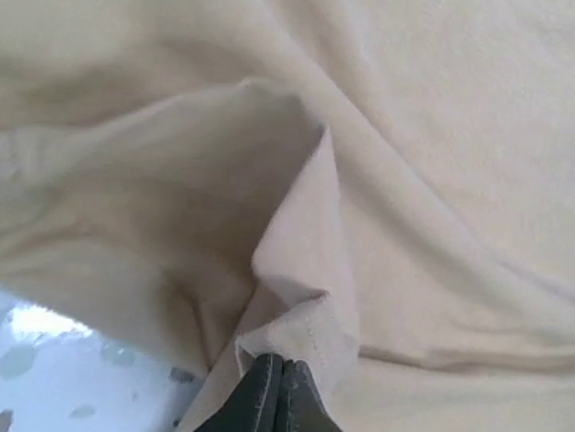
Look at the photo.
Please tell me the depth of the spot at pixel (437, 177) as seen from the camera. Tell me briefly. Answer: It's about 28.6 cm away.
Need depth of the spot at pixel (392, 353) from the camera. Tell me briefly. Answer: 28.9 cm, roughly.
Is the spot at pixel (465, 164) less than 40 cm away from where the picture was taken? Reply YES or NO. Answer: YES
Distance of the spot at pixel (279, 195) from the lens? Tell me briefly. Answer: 24.9 cm from the camera.
